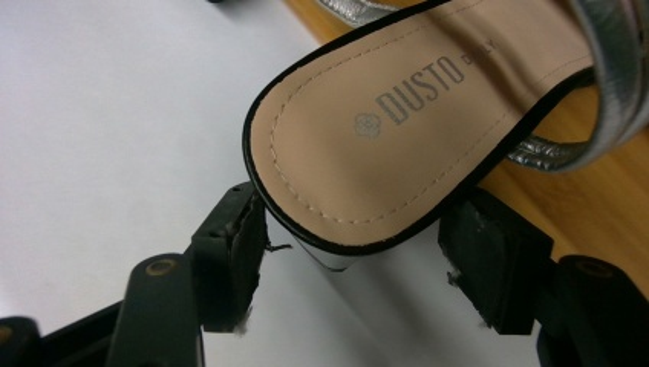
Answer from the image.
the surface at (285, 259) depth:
13.8 cm
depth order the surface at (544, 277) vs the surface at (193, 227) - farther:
the surface at (193, 227)
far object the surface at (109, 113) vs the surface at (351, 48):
the surface at (109, 113)
